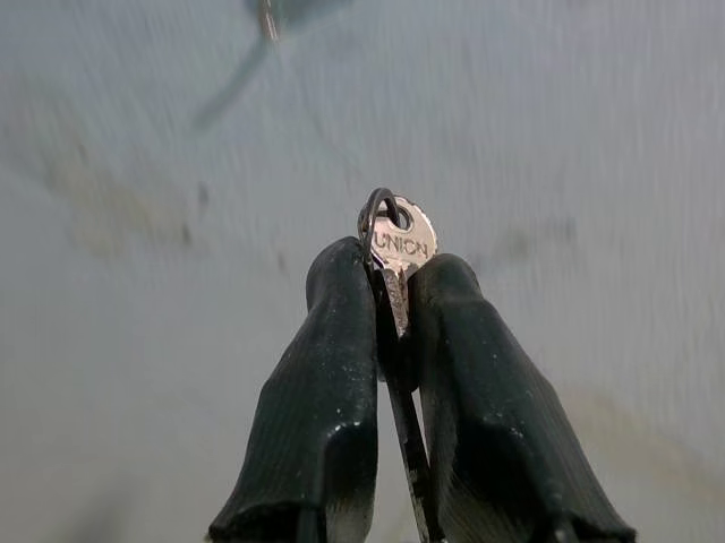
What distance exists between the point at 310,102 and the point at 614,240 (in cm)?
14.8

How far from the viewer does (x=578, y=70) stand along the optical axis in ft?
0.590

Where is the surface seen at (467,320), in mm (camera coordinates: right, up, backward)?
(16, -9, -70)

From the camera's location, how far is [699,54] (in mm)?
171

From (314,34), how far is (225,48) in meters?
0.042

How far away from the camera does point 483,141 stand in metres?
0.195

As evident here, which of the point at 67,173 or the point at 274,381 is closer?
the point at 274,381

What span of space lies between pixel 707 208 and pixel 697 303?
42mm

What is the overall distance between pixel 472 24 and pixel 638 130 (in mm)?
80

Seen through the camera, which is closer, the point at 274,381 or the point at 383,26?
the point at 274,381

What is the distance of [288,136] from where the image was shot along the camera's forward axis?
8.30 inches

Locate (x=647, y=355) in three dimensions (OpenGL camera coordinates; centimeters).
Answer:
(13.3, -4.2, -20.8)

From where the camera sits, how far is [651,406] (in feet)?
0.705

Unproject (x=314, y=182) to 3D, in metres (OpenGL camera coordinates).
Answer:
(-0.022, 0.039, -0.215)

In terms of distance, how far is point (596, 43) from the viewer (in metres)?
0.176

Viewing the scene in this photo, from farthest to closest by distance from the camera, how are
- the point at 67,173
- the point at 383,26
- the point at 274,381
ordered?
the point at 67,173 → the point at 383,26 → the point at 274,381

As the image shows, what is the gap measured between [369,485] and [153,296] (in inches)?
8.61

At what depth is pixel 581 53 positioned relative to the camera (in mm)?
178

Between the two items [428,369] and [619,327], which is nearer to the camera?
[428,369]

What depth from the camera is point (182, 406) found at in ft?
0.871

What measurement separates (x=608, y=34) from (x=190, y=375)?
10.24 inches

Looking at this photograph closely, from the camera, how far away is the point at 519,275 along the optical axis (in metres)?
0.209

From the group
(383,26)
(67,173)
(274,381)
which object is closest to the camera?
(274,381)
